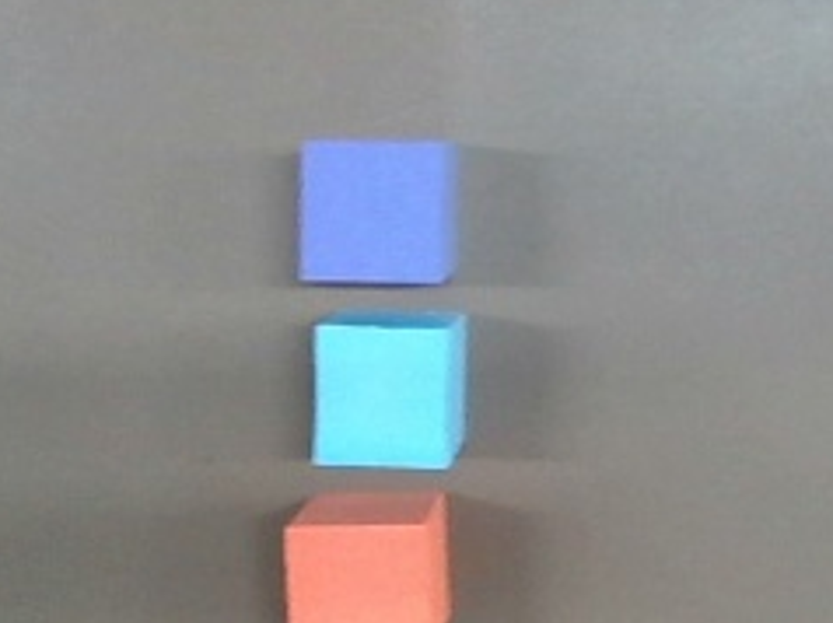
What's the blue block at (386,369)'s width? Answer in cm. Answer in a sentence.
The real-world width of the blue block at (386,369) is close to 6 centimeters.
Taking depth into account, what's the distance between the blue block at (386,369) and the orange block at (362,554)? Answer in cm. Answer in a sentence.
The direct distance between the blue block at (386,369) and the orange block at (362,554) works out to 8 centimeters.
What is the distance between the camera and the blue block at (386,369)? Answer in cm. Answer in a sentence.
Seen from the camera, the blue block at (386,369) lies at a depth of 58 centimeters.
